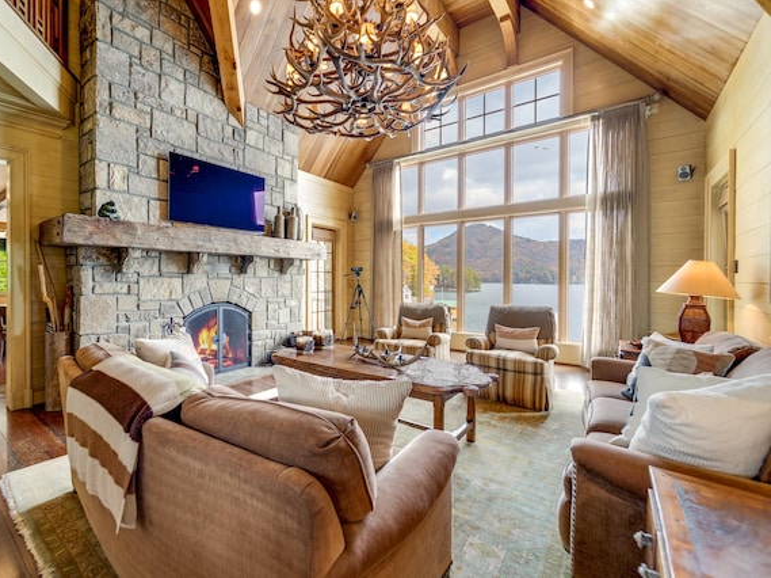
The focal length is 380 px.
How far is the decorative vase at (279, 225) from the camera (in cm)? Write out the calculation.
Opposite edges: (280, 211), (279, 238)
True size ≈ 36.4 cm
Size in the image = sqrt((280 - 279)^2 + (238 - 211)^2) = 27 px
Depth = focal length * true size / size in the image = 380 * 36.4 / 27 = 512.3 cm
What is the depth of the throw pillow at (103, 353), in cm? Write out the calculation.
Opposite edges: (76, 364), (119, 346)
True size ≈ 23.2 cm
Size in the image = sqrt((119 - 76)^2 + (364 - 346)^2) = 47 px
Depth = focal length * true size / size in the image = 380 * 23.2 / 47 = 187.6 cm
